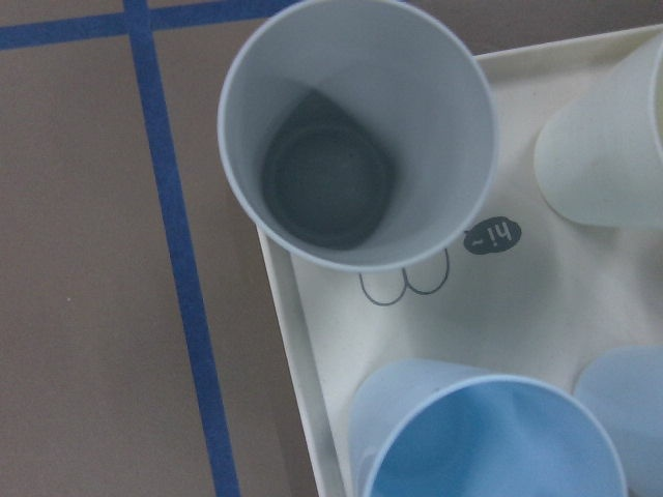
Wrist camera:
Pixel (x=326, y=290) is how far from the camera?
20.9cm
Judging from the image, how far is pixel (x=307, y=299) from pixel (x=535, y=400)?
9.6cm
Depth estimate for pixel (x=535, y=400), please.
16.4cm
